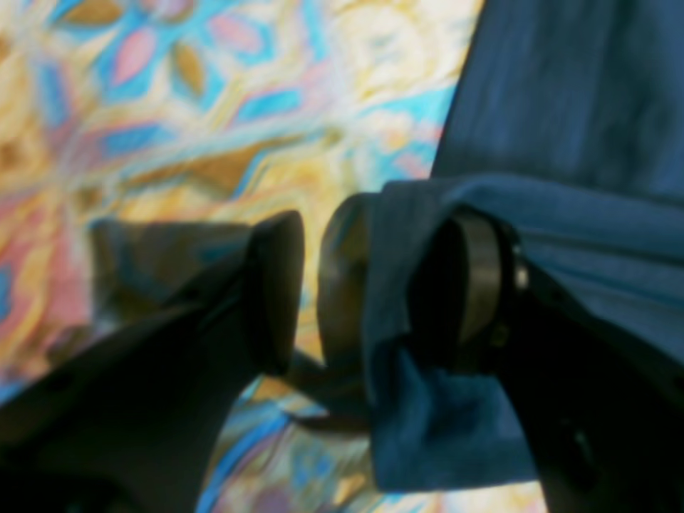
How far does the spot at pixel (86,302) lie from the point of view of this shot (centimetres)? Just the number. 12.3
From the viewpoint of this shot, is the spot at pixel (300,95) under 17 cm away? yes
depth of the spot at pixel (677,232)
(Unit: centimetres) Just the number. 12.1
